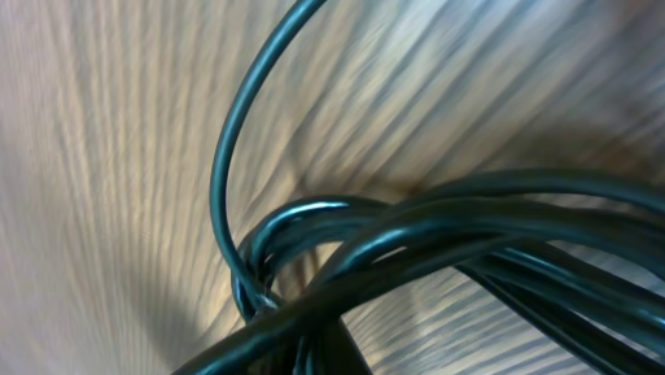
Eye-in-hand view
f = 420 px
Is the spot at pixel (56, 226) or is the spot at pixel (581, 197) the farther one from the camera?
spot at pixel (56, 226)
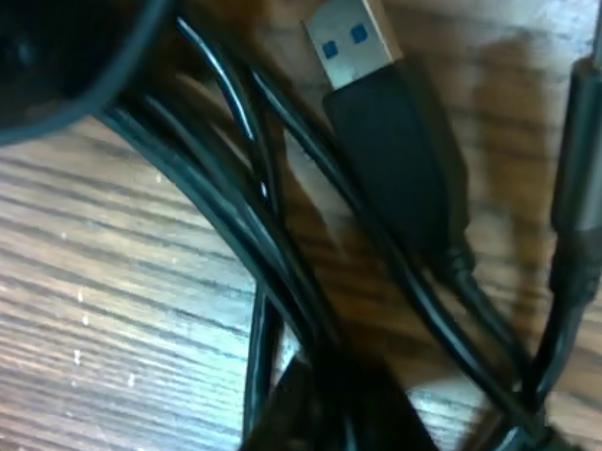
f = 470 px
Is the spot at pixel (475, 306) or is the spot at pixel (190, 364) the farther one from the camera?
spot at pixel (190, 364)
